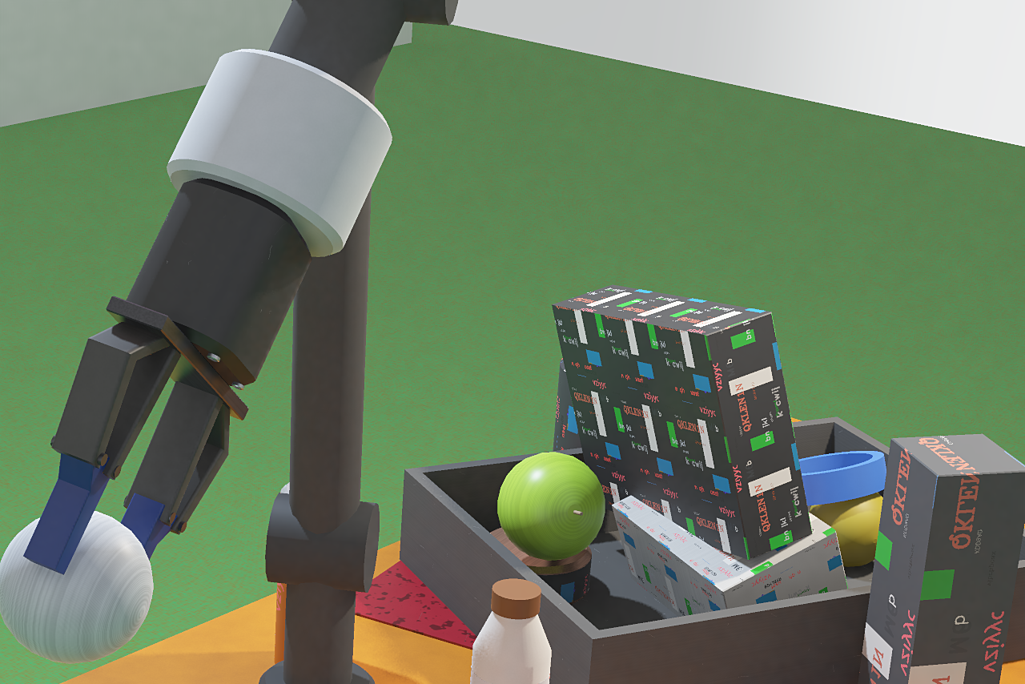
The image puts the spot at pixel (805, 470) at a depth of 6 feet.
The distance between the camera and the box at (686, 413) comes out to 5 feet.
The actual distance between the ball at (78, 597) and the spot at pixel (617, 656) is close to 2 feet.
Between the ball at (78, 597) and the bottle at (512, 638), the one more in the foreground is the ball.
In this image, the depth of the spot at pixel (817, 468) is roughly 6 feet.
The z-distance from the camera to the spot at pixel (617, 656) is 4 feet.
Looking through the camera, the spot at pixel (803, 197) is about 18 feet away.
